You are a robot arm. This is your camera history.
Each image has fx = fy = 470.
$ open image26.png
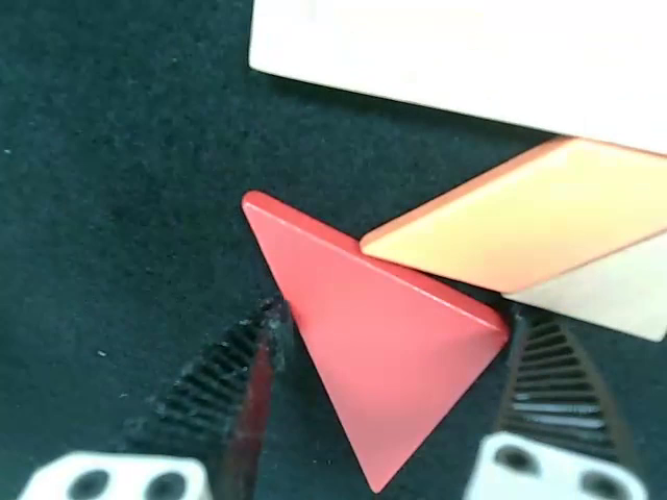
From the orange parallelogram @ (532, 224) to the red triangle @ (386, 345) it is 45 mm.
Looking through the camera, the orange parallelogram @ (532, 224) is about 96 mm away.
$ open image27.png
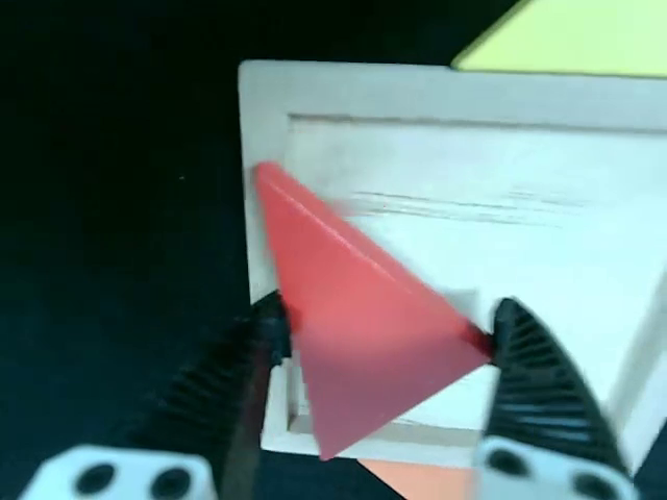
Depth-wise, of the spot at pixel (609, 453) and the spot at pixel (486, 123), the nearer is the spot at pixel (609, 453).
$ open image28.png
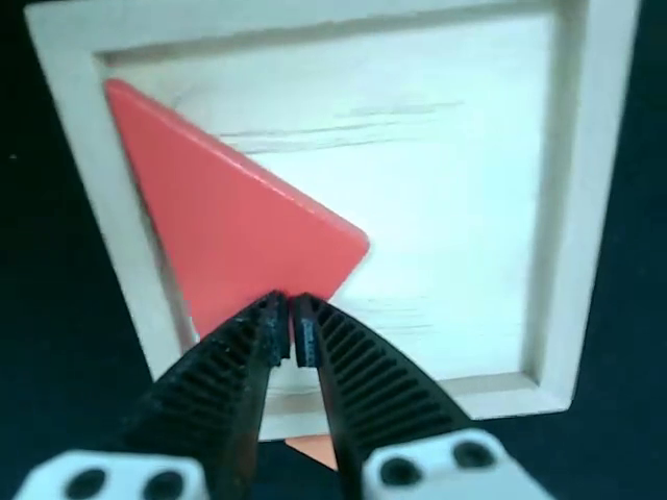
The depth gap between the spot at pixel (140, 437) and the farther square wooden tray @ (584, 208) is 36 mm.
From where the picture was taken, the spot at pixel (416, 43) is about 101 mm away.
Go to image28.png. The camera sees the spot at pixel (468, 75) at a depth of 104 mm.
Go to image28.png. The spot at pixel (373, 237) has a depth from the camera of 121 mm.
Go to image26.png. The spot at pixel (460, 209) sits 100 mm from the camera.
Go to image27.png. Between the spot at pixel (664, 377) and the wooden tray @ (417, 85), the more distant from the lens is the spot at pixel (664, 377).
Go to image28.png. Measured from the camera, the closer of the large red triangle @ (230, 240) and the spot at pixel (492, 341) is the large red triangle @ (230, 240).
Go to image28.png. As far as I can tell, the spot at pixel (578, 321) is 131 mm from the camera.
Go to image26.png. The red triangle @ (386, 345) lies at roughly 117 mm from the camera.
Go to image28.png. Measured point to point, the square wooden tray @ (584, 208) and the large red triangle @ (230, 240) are 88 mm apart.
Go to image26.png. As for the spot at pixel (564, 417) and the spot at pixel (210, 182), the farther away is the spot at pixel (210, 182).
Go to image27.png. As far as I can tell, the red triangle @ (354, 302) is 112 mm from the camera.
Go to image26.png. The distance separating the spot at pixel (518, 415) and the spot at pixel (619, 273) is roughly 39 mm.
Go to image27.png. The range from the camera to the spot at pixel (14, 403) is 162 mm.
